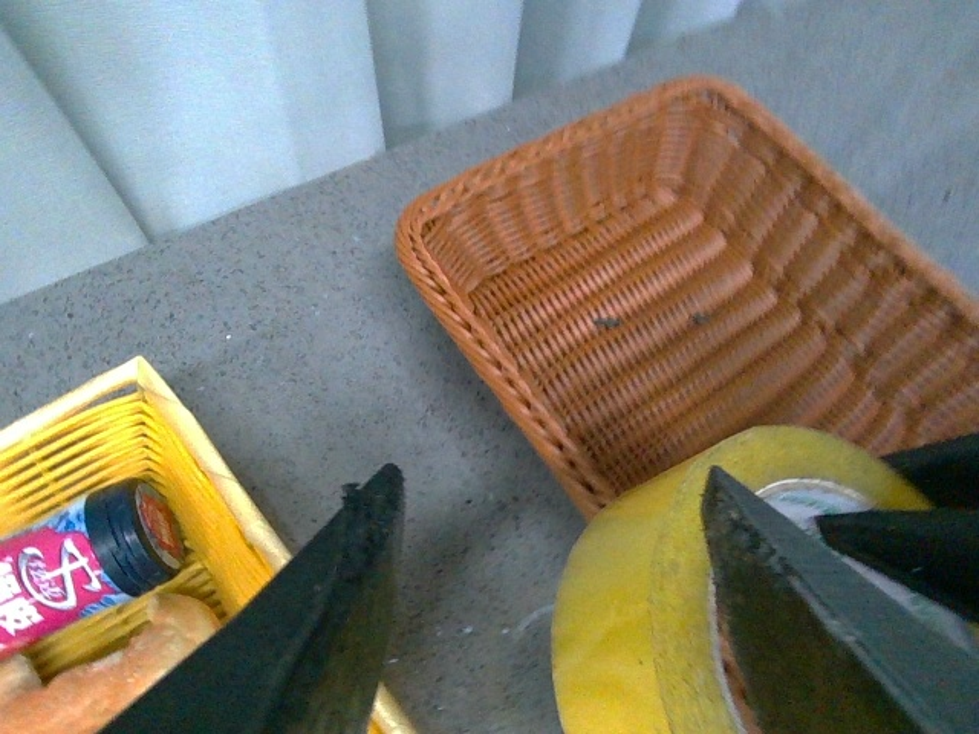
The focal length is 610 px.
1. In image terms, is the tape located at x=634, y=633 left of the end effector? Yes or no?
no
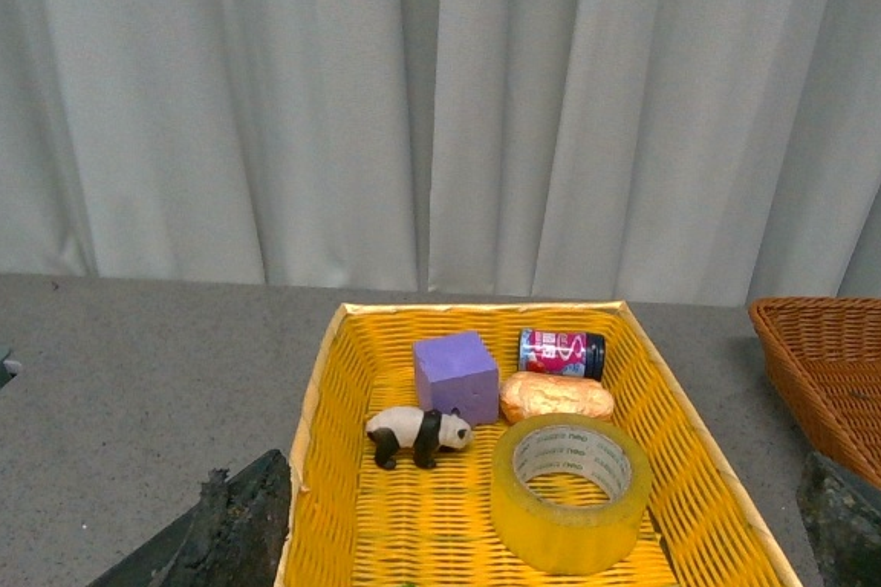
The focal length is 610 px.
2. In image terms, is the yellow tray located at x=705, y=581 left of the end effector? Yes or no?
no
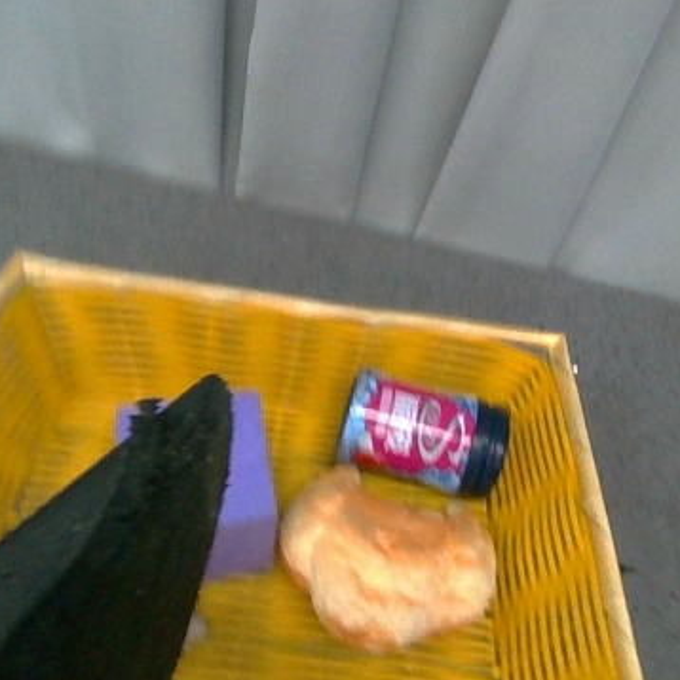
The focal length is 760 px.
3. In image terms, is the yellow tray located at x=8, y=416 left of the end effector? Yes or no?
yes
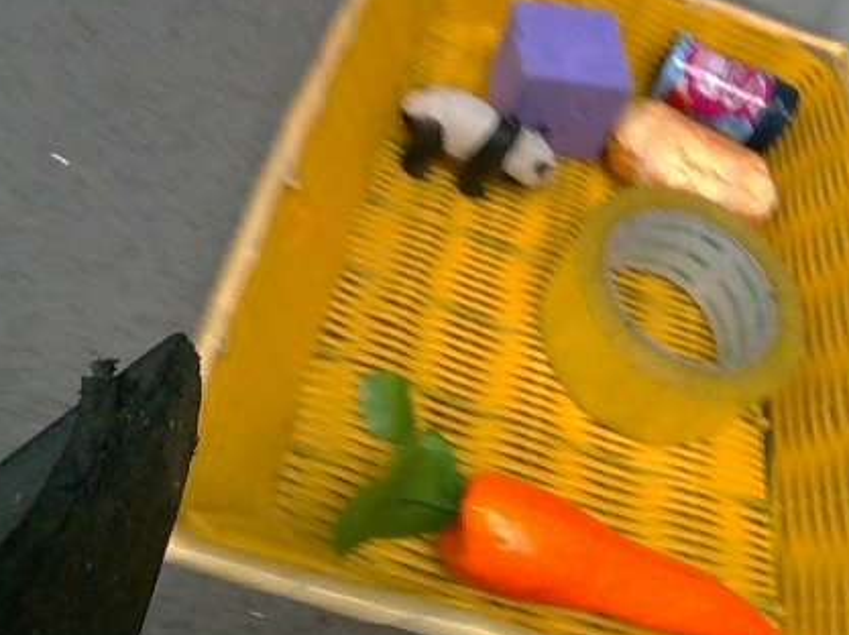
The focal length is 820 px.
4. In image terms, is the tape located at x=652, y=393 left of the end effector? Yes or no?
no
